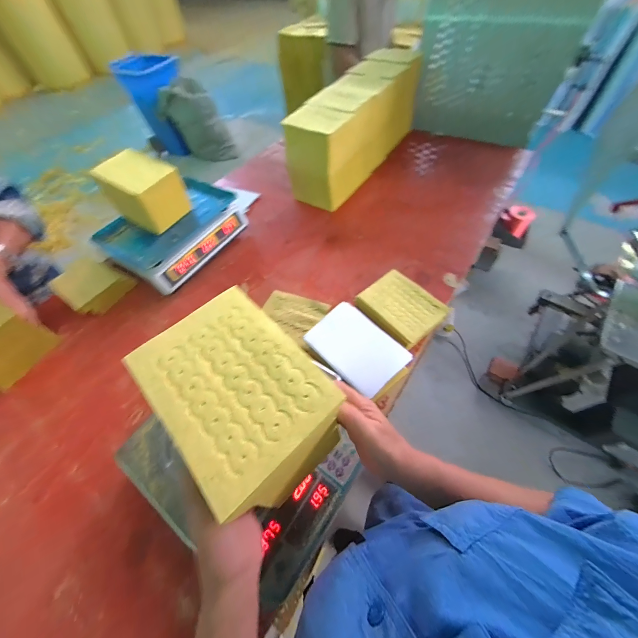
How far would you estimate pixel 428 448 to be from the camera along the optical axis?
4.600 ft

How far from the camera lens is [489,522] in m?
0.236

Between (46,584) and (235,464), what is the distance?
51.1cm

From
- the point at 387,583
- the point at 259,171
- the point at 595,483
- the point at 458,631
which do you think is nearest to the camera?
the point at 458,631

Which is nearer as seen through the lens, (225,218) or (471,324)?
(225,218)

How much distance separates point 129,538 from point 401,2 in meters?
2.644

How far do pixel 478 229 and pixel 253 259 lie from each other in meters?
0.695

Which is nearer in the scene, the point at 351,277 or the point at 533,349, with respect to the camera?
the point at 351,277

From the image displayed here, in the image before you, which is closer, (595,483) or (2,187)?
(2,187)

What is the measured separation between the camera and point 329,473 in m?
0.418

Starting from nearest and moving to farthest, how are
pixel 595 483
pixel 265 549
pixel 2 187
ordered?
pixel 265 549 < pixel 2 187 < pixel 595 483

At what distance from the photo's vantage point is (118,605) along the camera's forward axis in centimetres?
39.5

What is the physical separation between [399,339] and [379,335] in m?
0.080

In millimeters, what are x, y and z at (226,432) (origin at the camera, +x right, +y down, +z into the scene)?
(-71, 87, 207)

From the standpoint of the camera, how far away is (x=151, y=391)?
0.221 meters

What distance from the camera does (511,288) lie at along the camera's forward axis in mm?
1497

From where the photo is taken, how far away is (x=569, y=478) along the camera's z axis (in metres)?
1.161

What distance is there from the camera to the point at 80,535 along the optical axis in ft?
1.467

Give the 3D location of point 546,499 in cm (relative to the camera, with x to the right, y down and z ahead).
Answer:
(25.9, 20.6, 30.8)

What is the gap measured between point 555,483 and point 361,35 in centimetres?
208.3

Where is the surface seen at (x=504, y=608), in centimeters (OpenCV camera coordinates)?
(12.4, 19.4, 18.1)

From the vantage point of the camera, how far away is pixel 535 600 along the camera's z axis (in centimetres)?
17.7

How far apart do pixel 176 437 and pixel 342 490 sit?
31.2cm
